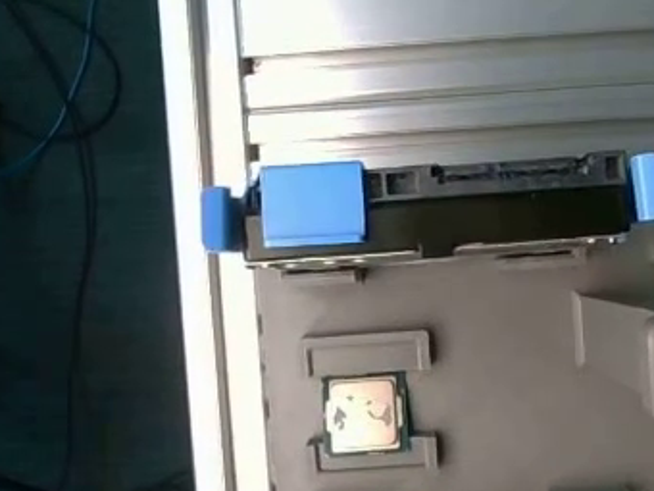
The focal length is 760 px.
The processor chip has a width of 3 centimetres.
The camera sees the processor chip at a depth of 34 centimetres.
